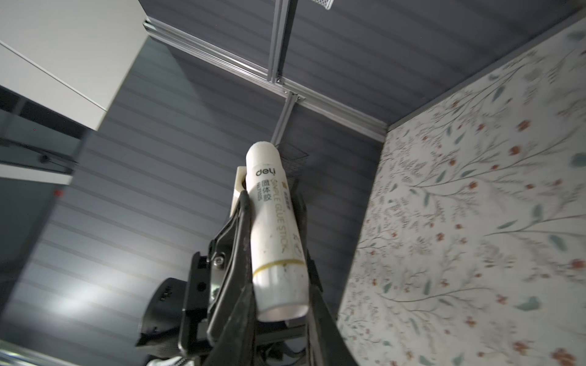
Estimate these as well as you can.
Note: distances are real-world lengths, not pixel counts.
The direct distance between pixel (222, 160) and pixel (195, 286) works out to 60.8cm.
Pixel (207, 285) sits 14.6cm from the camera.
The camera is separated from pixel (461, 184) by 41.1cm.
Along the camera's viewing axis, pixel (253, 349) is 6.3cm out.
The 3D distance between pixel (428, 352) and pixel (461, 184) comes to 28.4cm.
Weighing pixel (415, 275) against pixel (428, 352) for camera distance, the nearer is pixel (428, 352).
